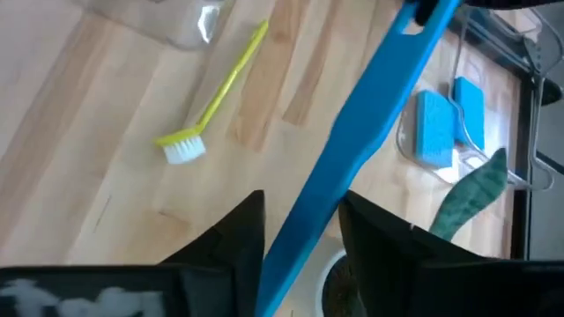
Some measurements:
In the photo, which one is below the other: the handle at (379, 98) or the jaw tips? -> the jaw tips
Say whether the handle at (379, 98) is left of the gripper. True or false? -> false
